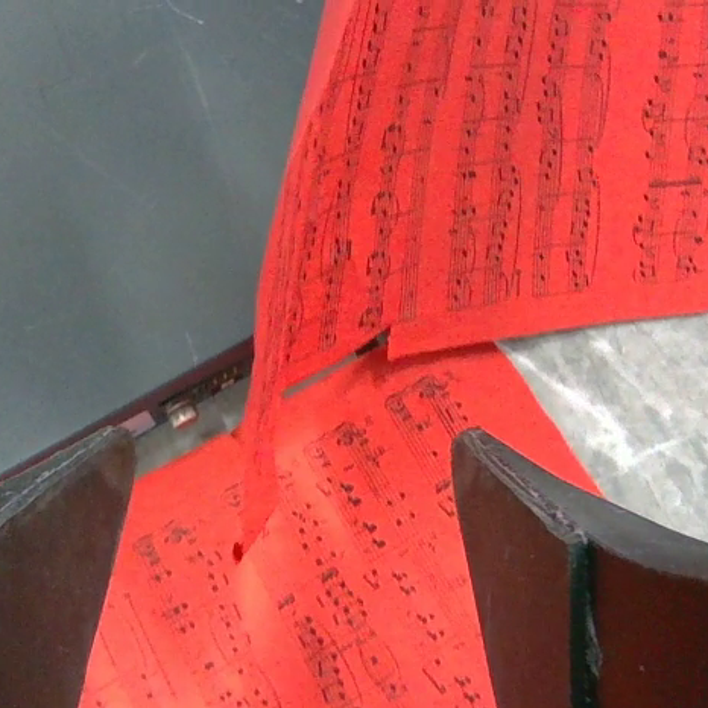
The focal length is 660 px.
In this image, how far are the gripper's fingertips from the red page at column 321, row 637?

0.109 metres.

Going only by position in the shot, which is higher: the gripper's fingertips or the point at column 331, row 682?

The gripper's fingertips.

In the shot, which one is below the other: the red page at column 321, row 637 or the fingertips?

The red page at column 321, row 637.

